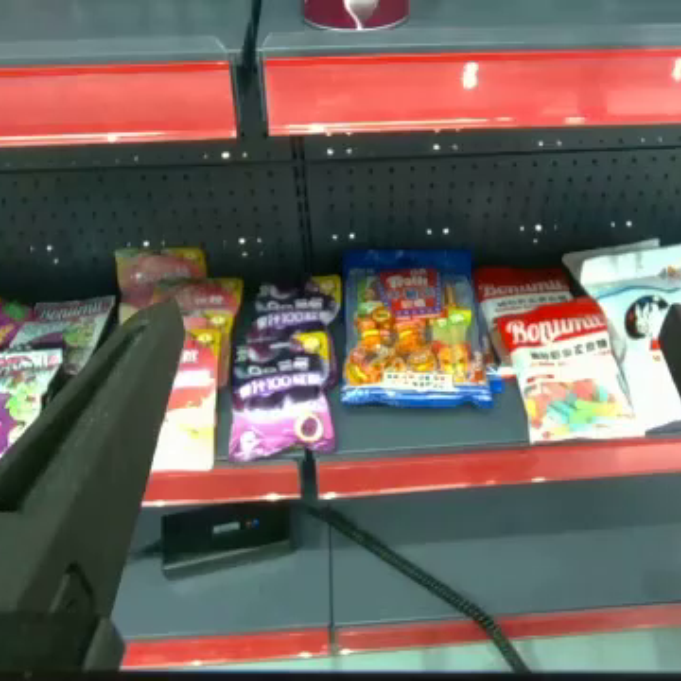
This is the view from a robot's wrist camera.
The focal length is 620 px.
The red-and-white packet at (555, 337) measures 107mm across.
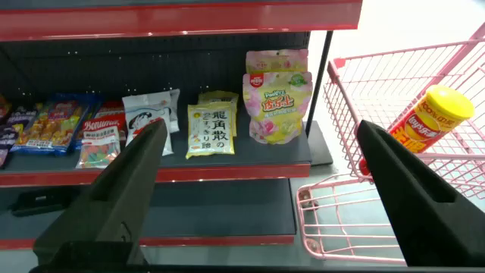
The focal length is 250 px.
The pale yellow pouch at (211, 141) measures 119mm across.
